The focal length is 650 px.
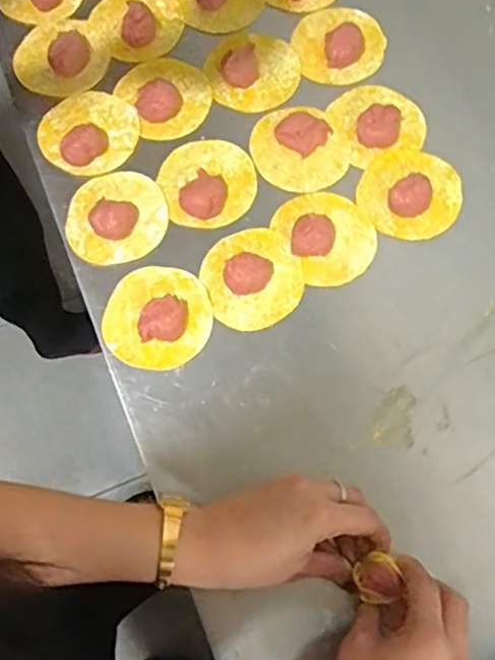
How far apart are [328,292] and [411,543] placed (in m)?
0.20

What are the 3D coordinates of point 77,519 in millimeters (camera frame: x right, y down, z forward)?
(-95, 105, 366)

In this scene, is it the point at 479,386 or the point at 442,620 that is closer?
the point at 442,620

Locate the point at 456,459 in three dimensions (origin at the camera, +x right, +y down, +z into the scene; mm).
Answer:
(156, 96, 493)

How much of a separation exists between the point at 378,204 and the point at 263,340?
0.15m

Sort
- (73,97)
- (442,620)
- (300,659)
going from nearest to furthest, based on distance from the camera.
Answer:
(442,620) < (300,659) < (73,97)

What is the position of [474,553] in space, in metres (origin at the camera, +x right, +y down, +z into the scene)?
(0.162, 0.160, 0.477)

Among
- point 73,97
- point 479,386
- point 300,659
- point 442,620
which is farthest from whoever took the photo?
point 73,97

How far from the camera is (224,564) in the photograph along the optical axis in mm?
401

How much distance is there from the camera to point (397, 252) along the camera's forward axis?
0.54 meters

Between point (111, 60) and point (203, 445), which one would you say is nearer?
point (203, 445)

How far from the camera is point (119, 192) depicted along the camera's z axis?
0.54m

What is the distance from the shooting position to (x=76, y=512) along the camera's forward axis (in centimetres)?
37.1

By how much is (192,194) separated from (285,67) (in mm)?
155

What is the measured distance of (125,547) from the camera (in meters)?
0.38

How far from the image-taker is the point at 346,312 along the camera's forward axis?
0.52 metres

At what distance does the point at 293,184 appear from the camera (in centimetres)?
55.1

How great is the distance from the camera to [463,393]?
1.652ft

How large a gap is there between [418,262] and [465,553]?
0.735 ft

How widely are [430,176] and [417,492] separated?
26.1 cm

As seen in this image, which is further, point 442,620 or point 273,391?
point 273,391

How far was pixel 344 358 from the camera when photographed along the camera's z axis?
0.51 metres

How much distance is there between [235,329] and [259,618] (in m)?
0.21
